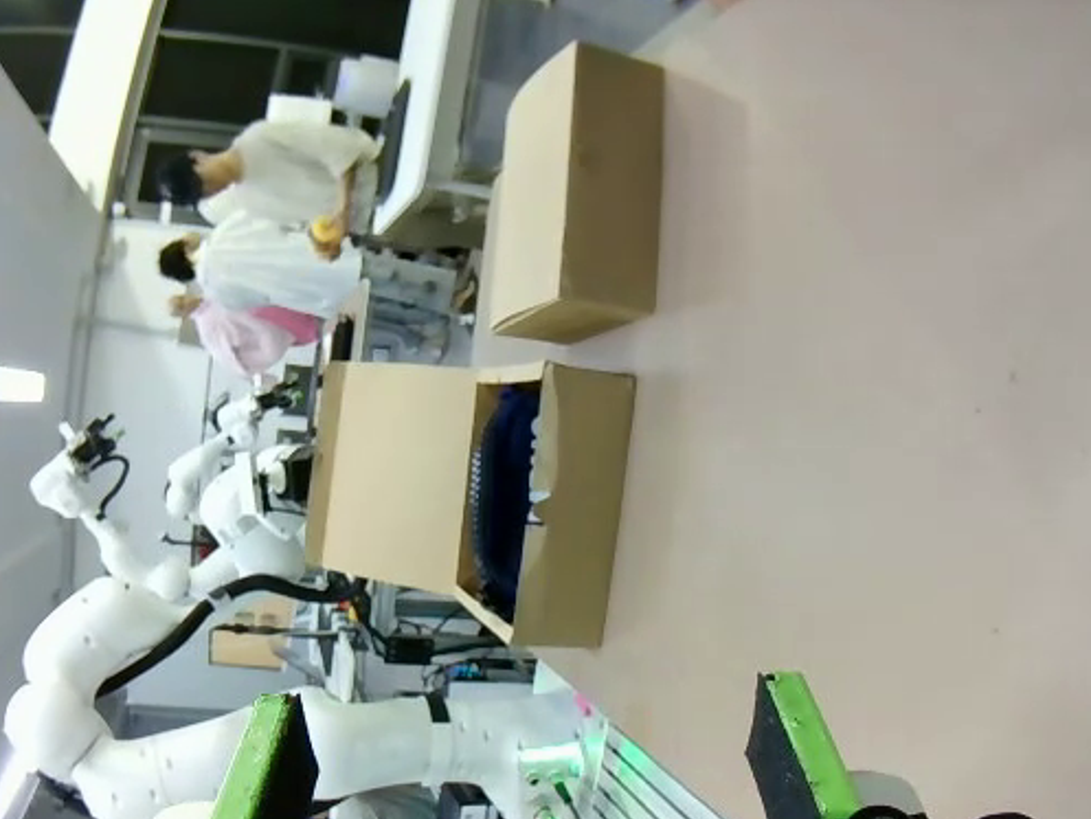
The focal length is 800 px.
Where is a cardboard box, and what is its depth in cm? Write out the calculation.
Pixel: (400, 427)
Edges: (454, 595), (481, 371)
Span in the image = √((481 - 454)² + (595 - 371)²) = 226 px
Real span ≈ 23.2 cm
Distance = focal length × real span / span in the image = 800 × 23.2 / 226 = 82.1 cm
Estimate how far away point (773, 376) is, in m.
0.489
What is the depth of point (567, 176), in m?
0.625
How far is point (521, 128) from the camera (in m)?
0.743
